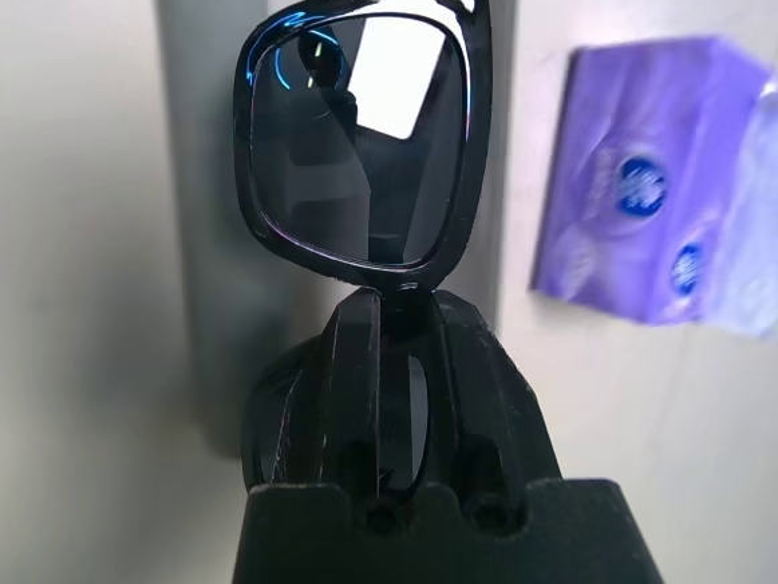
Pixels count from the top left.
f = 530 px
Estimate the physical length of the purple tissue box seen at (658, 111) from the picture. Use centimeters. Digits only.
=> 11.4
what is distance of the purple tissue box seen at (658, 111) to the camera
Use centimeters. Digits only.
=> 21.5
